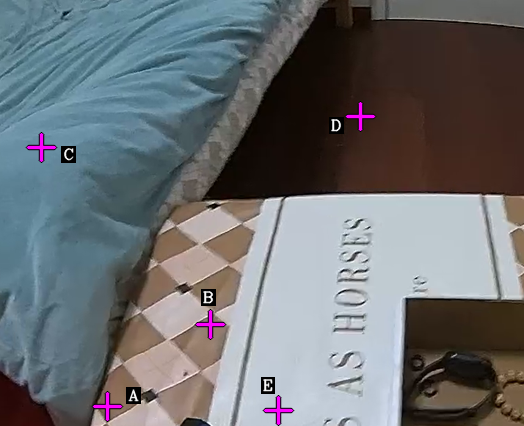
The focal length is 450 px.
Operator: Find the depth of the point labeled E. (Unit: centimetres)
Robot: The point labeled E appears at a camera distance of 33.1 cm.
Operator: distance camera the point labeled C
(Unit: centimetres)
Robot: The point labeled C lies at roughly 42.4 cm from the camera.
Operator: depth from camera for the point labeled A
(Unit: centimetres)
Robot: The camera is separated from the point labeled A by 36.7 cm.
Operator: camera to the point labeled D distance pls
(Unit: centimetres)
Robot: The point labeled D has a depth from the camera of 145.4 cm.
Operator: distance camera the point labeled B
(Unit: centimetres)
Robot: The point labeled B is at a depth of 40.8 cm.
